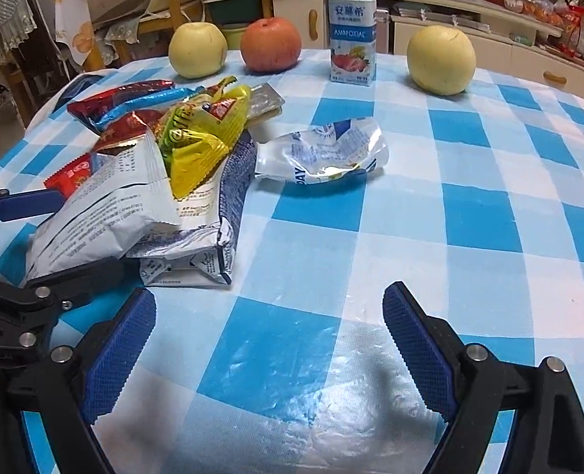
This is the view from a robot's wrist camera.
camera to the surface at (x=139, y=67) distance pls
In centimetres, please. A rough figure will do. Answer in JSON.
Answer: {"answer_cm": 44}
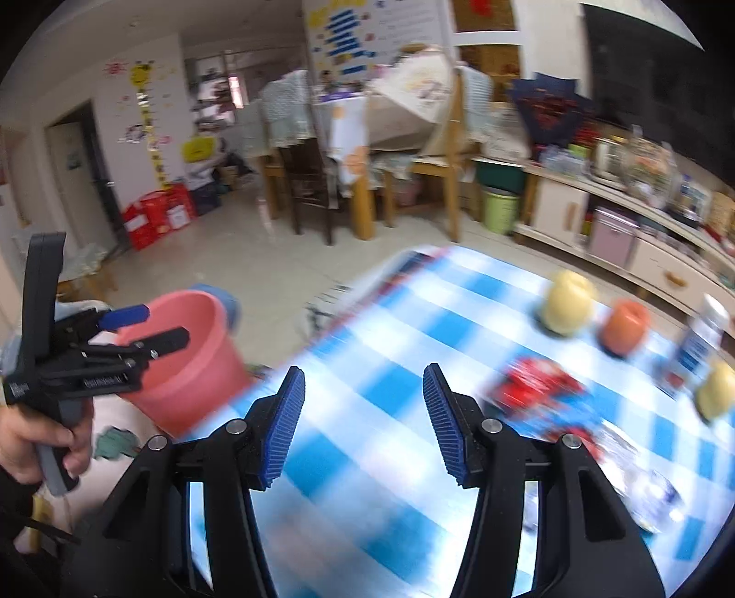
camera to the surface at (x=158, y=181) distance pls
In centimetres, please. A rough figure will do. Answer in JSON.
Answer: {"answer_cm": 226}
